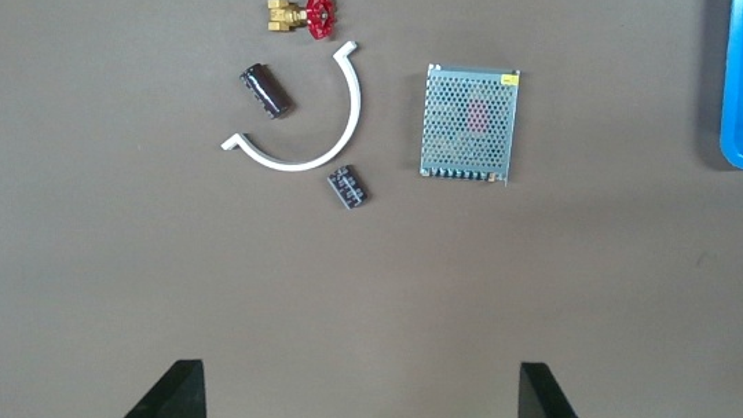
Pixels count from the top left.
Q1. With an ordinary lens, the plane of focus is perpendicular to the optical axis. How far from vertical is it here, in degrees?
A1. 74 degrees

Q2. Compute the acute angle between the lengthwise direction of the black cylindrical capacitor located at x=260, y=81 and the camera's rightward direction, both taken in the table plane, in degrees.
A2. 53 degrees

